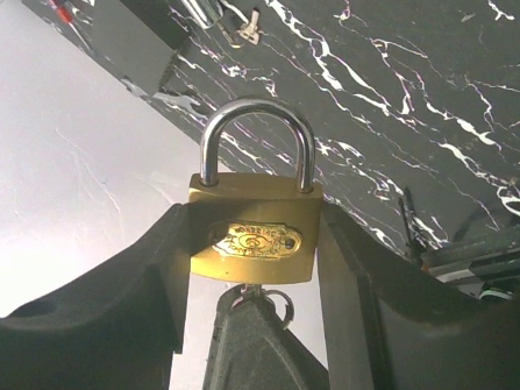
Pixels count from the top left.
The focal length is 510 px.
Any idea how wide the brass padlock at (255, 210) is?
About 3.6 centimeters.
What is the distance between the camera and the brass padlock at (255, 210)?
About 13.7 centimeters.
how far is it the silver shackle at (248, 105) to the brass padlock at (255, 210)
About 2.9 centimeters.
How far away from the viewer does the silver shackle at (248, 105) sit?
About 12.6 centimeters.
